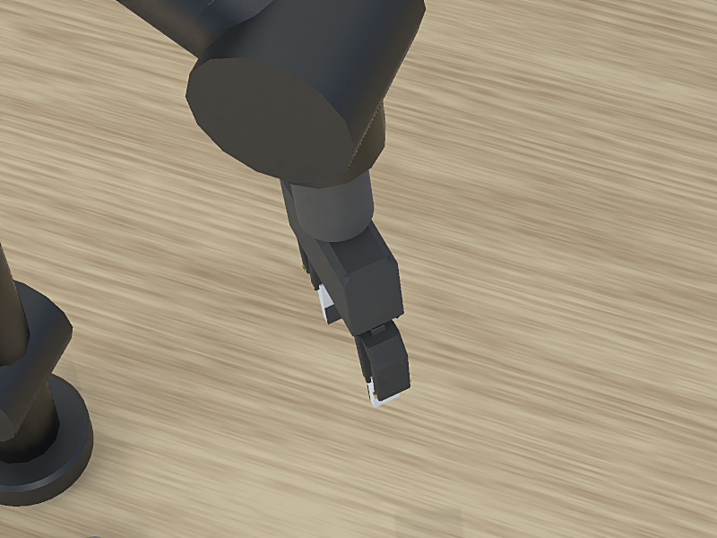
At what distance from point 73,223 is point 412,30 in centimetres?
80.4

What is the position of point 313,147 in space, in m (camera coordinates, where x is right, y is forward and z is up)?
(-0.022, 0.834, 0.060)

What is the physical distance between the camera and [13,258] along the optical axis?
5.189 ft

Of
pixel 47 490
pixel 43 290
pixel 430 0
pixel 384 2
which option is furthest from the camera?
pixel 430 0

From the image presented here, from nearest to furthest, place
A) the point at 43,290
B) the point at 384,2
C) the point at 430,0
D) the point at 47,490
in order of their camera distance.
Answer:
the point at 384,2 → the point at 47,490 → the point at 43,290 → the point at 430,0

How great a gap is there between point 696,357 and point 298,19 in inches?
31.76

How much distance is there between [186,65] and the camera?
5.615ft

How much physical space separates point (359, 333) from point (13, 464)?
532 millimetres

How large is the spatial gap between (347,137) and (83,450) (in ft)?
2.286

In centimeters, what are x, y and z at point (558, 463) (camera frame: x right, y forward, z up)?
(17.3, 146.0, -16.7)

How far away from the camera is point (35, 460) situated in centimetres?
142.5

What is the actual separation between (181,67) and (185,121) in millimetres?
70

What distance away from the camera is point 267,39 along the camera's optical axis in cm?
80.3

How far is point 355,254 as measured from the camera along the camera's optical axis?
959 mm

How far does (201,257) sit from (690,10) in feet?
1.895

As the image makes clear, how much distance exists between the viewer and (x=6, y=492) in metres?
1.414

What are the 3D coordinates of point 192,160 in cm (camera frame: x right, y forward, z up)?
(-16.2, 164.4, 10.5)

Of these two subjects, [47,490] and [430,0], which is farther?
[430,0]

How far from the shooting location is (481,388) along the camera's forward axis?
4.925ft

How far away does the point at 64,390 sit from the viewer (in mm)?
1463

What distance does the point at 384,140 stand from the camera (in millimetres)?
903

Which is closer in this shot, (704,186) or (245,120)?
(245,120)

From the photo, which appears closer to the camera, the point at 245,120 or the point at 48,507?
the point at 245,120
